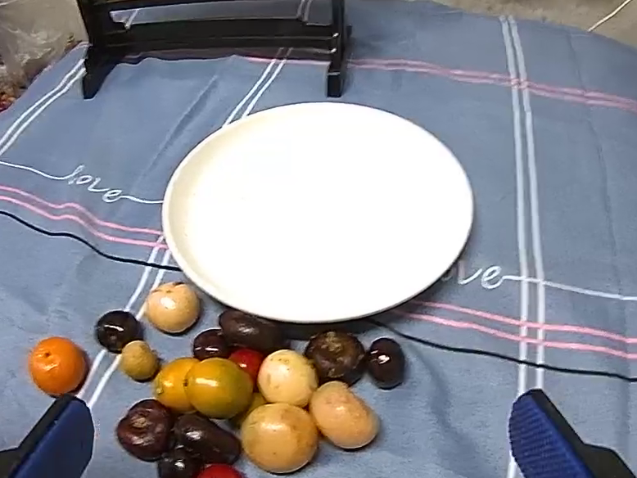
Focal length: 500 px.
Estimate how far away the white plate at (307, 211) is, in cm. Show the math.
Real size ~ 25.8 cm
Edge pixels: (163, 229), (472, 196)
Size in the image = sqrt((472 - 163)**2 + (229 - 196)**2) = 311 px
Depth = focal length * real size / size in the image = 500 * 25.8 / 311 = 41.5 cm
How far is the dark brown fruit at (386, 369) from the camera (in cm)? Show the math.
Real size ~ 3.4 cm
Edge pixels: (386, 338), (386, 389)
Size in the image = 389 - 338 = 51 px
Depth = focal length * real size / size in the image = 500 * 3.4 / 51 = 33.3 cm
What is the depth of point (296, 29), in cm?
58.9
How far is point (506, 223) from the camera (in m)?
0.410
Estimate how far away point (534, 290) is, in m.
0.364
